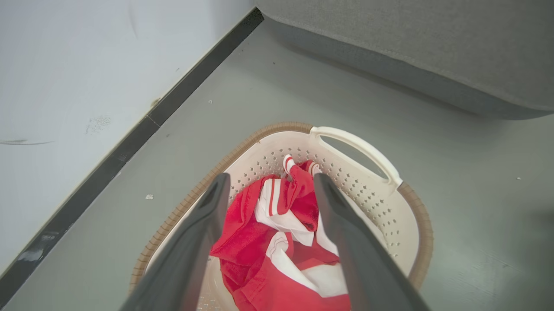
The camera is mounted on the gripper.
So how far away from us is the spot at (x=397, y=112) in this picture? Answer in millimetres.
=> 419 millimetres
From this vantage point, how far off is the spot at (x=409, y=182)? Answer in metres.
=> 0.356 metres
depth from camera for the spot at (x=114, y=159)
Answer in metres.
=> 0.434 metres
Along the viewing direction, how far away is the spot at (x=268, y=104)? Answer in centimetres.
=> 47.6 centimetres
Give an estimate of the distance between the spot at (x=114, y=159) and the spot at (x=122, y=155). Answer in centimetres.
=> 1.7 centimetres
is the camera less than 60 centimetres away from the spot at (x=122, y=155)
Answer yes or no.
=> Yes
